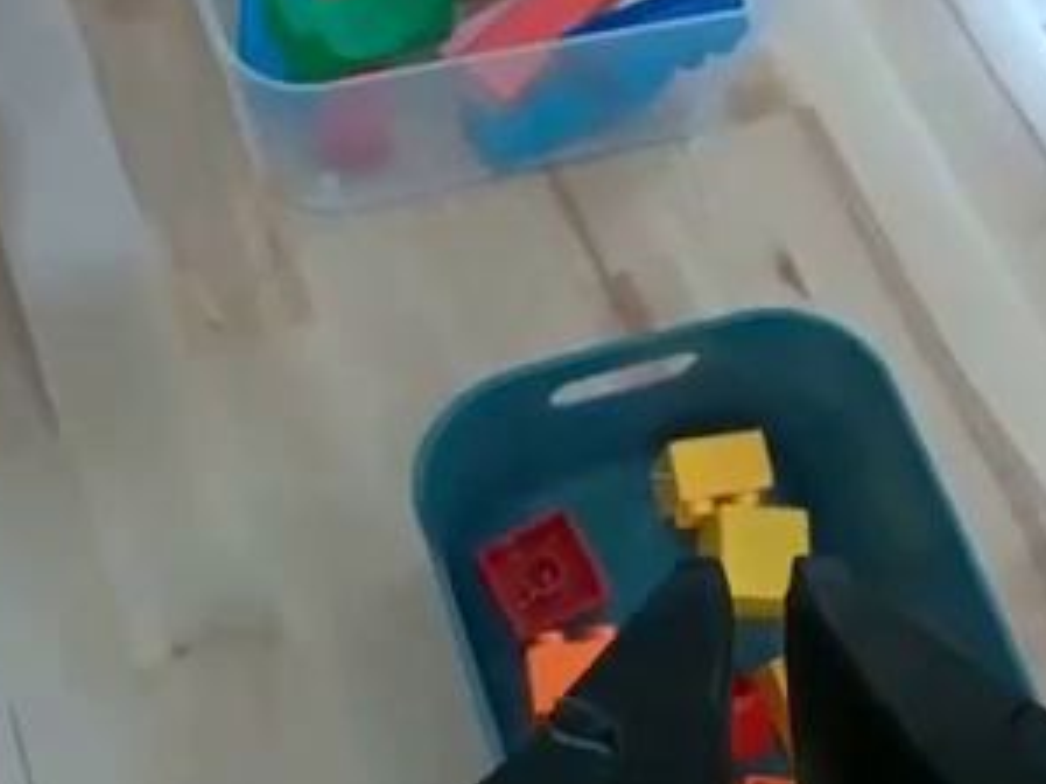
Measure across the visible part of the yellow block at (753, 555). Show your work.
Real size ~ 3.5 cm
Edge pixels: (753, 505), (753, 617)
Size in pixels = 617 - 505 = 112 px
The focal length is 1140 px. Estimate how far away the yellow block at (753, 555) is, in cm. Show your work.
Depth = focal length * real size / size in pixels = 1140 * 3.5 / 112 = 35.6 cm
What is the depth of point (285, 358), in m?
0.383
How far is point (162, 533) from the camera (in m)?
0.353
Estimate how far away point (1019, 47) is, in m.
0.517
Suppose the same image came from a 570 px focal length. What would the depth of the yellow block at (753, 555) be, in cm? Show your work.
Depth = focal length * real size / size in pixels = 570 * 3.5 / 112 = 17.8 cm
